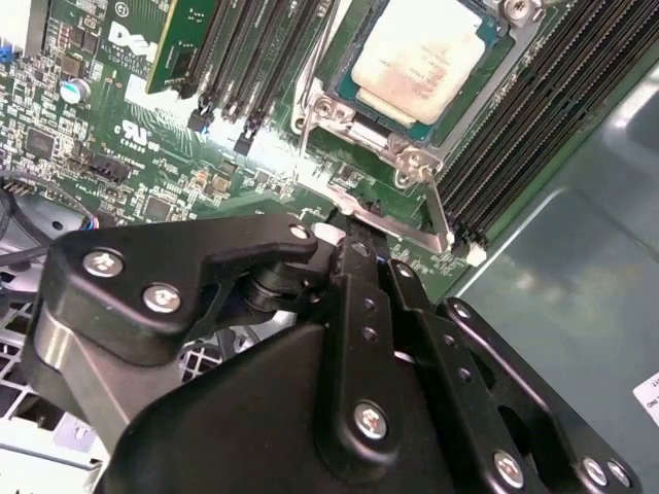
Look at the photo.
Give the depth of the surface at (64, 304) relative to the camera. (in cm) 6.5 cm
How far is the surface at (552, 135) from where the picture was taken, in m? 0.185 m
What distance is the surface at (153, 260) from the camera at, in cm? 7.6 cm
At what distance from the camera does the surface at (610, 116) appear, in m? 0.181 m
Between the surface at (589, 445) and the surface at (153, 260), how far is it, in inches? 3.8 in
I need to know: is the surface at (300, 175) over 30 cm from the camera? no
